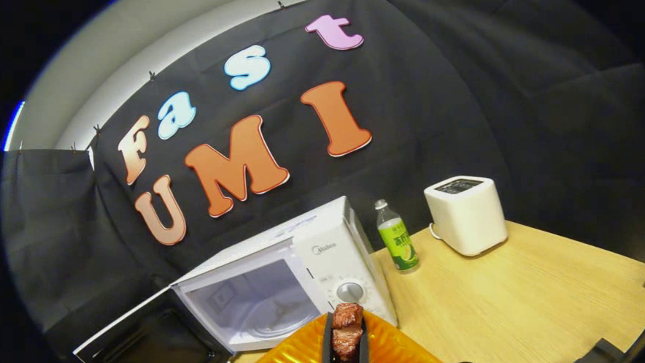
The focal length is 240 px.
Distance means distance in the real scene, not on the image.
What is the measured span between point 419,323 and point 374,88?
767mm

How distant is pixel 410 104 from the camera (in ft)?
2.333

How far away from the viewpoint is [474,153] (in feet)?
2.261

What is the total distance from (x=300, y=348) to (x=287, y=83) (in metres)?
0.826

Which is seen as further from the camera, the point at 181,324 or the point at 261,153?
the point at 261,153

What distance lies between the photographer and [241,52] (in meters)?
0.762

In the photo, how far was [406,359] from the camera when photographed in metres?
0.065

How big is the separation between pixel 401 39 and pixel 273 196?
0.829 metres

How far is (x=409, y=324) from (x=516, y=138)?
74.7 centimetres

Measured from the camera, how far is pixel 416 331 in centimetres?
27.7

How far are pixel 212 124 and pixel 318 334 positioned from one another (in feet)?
2.811

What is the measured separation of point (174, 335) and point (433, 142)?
937 mm

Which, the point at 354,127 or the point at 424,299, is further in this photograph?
the point at 354,127

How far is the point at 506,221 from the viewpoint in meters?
0.463

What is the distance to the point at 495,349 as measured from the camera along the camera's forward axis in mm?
151

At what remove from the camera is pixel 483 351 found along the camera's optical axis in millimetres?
160

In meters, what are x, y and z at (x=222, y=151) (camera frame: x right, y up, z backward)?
(-0.354, 0.129, -0.766)

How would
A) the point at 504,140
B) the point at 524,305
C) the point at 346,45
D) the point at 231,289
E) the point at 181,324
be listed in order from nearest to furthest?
the point at 524,305 < the point at 181,324 < the point at 231,289 < the point at 504,140 < the point at 346,45

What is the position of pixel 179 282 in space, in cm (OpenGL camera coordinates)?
(-29.2, -21.2, -35.4)

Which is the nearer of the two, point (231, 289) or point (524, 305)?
point (524, 305)

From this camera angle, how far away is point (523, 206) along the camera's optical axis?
622 mm

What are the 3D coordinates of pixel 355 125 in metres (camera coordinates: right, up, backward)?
(0.105, 0.207, -0.732)

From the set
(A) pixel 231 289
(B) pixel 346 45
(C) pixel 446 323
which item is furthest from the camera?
(B) pixel 346 45
